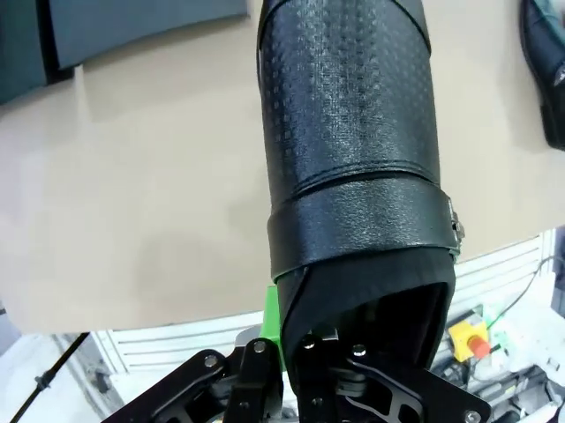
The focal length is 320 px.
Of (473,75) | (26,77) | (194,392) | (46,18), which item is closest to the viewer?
(194,392)

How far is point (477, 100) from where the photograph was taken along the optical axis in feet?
1.143

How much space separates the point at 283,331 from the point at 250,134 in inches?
11.13

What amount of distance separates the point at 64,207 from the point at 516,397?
1217mm

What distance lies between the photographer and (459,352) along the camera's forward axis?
54.1 cm

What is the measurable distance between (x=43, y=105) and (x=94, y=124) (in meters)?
0.095

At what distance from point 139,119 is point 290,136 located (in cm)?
30.3

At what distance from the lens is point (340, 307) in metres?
0.088

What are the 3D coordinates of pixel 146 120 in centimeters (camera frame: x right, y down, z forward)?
(-15.9, -11.4, 33.6)

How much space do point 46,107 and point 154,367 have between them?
52.7cm

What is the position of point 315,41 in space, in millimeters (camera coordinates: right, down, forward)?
(10, -58, 95)

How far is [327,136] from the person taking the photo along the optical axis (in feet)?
0.309

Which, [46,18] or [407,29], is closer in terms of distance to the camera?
[407,29]

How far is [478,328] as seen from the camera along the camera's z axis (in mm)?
533

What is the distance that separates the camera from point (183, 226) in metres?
0.370

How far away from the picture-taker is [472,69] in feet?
1.108

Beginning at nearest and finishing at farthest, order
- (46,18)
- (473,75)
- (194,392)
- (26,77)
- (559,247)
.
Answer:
(194,392)
(46,18)
(26,77)
(473,75)
(559,247)

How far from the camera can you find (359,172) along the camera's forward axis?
9.1cm

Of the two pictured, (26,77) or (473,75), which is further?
(473,75)

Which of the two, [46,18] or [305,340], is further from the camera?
[46,18]

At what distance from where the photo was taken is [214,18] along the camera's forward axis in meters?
0.259

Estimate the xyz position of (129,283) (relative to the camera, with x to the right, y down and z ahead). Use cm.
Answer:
(-20.6, 8.7, 38.5)

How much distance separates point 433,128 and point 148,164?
325mm
